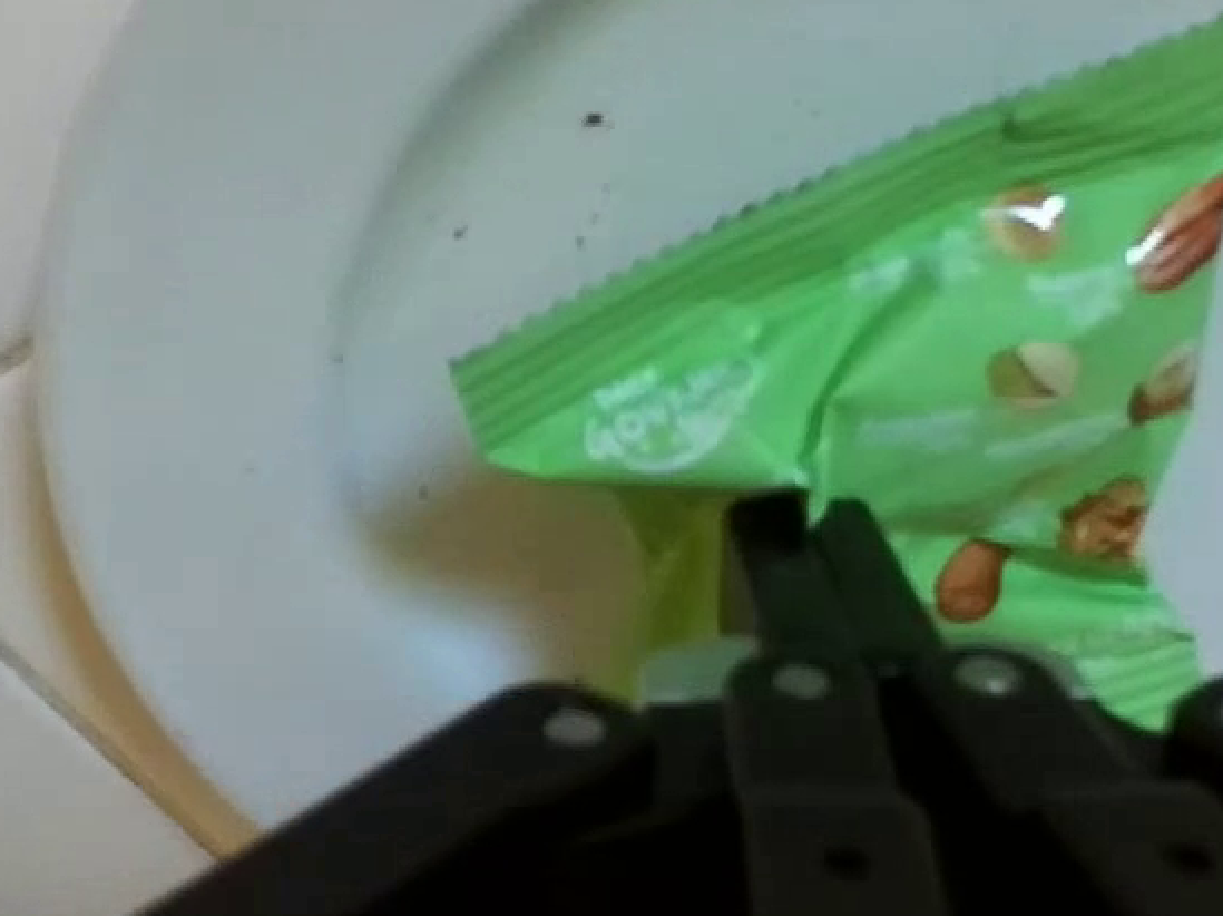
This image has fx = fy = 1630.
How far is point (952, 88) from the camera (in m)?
0.18
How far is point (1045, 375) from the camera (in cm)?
16.1
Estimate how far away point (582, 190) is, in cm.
18.8
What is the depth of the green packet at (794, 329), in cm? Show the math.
True span ~ 6.5 cm
Opposite edges: (550, 308), (1198, 365)
Span in pixels = sqrt((1198 - 550)**2 + (365 - 308)**2) = 651 px
Depth = focal length * true span / span in pixels = 1630 * 6.5 / 651 = 16.3 cm
